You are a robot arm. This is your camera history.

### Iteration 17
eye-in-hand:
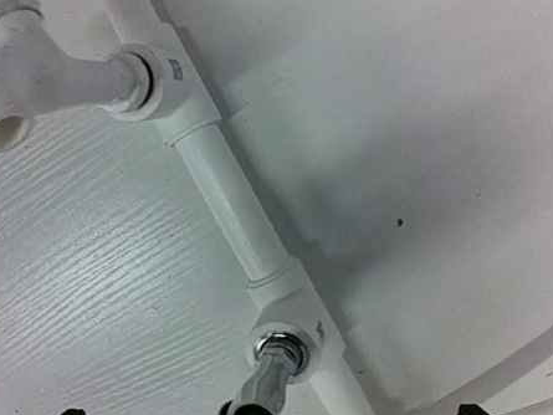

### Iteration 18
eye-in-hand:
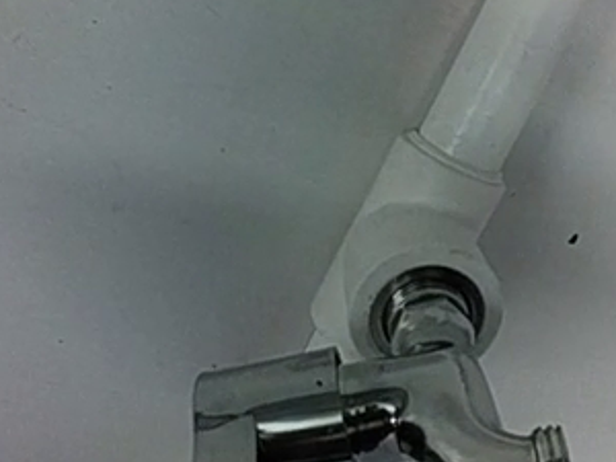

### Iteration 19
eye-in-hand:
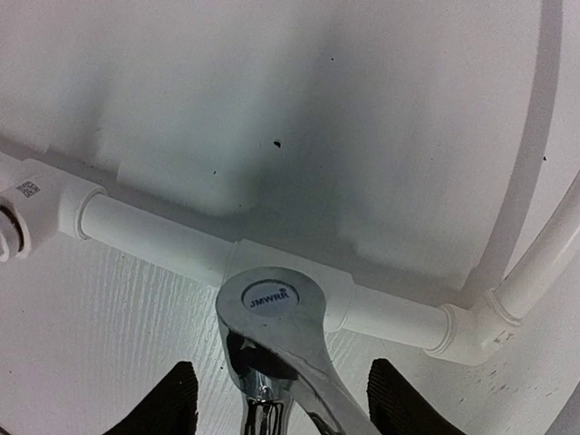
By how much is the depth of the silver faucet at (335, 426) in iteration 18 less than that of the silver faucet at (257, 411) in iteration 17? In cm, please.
3.3 cm
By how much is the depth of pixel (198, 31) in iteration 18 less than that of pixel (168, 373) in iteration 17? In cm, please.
8.4 cm
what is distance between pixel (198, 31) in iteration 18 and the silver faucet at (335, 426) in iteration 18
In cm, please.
around 10.2 cm
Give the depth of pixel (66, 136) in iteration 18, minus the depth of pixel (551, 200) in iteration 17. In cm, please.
-9.7 cm
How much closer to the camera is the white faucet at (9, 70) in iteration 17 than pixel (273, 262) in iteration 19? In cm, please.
5.3 cm
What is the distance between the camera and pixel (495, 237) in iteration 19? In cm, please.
around 17.2 cm
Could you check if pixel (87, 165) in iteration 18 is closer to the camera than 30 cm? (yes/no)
yes
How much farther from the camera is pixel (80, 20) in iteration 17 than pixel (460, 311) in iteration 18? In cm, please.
7.3 cm
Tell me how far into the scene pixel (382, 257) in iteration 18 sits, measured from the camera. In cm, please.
around 16.6 cm
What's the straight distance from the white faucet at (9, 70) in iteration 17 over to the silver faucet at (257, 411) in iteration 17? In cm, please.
around 15.2 cm
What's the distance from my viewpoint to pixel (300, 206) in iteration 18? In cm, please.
around 20.6 cm
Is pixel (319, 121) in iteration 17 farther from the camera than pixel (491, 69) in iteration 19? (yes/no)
yes
